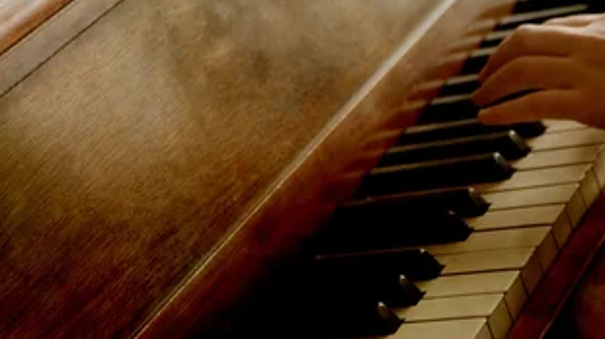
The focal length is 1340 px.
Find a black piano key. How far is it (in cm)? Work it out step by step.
Pixel: (457, 149)
Edge pixels: (379, 160), (525, 143)
Size in the image = √((525 − 379)² + (160 − 143)²) = 147 px
Actual size ≈ 8.7 cm
Distance = focal length × actual size / size in the image = 1340 × 8.7 / 147 = 79.3 cm
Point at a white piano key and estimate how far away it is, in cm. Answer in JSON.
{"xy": [438, 338], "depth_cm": 64.8}
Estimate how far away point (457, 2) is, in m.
0.900
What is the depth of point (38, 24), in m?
0.688
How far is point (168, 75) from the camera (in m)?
0.744
